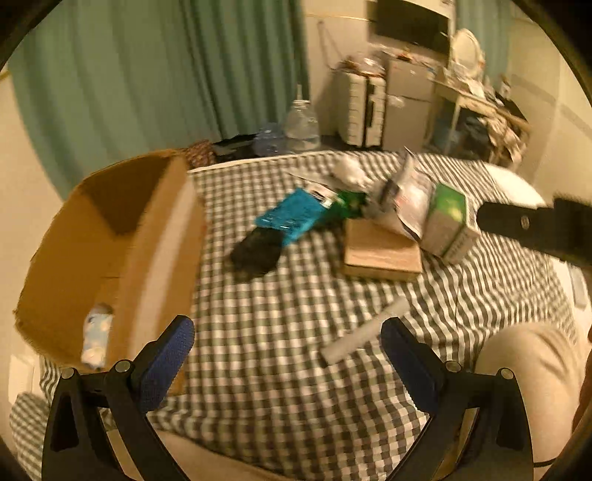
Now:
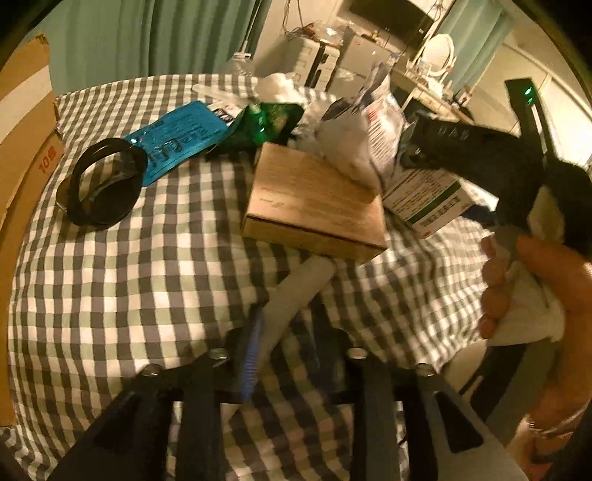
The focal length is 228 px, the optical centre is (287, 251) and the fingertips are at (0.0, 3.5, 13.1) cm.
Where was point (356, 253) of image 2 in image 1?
[405, 276]
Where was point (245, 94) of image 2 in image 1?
[326, 172]
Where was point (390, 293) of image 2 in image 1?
[427, 299]
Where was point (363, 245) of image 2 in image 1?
[408, 272]
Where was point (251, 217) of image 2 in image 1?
[347, 265]
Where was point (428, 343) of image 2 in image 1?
[454, 327]
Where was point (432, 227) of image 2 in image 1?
[456, 256]
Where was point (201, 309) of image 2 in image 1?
[327, 312]
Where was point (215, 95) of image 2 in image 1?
[306, 177]
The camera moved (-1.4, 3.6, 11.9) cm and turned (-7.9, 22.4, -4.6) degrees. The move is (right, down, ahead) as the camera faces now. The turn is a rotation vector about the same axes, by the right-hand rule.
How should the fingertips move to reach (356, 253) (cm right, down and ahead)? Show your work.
Same point in image 1: (405, 276)
Lens distortion: too large to triangulate
Depth ≈ 15.8 cm
Right of the camera = (x - centre x) * depth / focal length = (356 - 287) * 15.8 / 228 = 4.8 cm
Down from the camera = (y - centre y) * depth / focal length = (253 - 251) * 15.8 / 228 = 0.1 cm
Offset = (right, down, depth) - fingertips = (4.8, 0.1, 15.8) - (0.0, 3.5, 13.1) = (4.8, -3.4, 2.7) cm
If I closed now, would that point be between the fingertips? no
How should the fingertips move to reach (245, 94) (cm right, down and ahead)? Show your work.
Same point in image 1: (326, 172)
Lens distortion: too large to triangulate
Depth ≈ 23.3 cm
Right of the camera ≈ -5.3 cm
Down from the camera ≈ -19.8 cm
Offset = (right, down, depth) - fingertips = (-5.3, -19.8, 23.3) - (0.0, 3.5, 13.1) = (-5.3, -23.3, 10.2) cm
If I closed now, would that point be between the fingertips? no
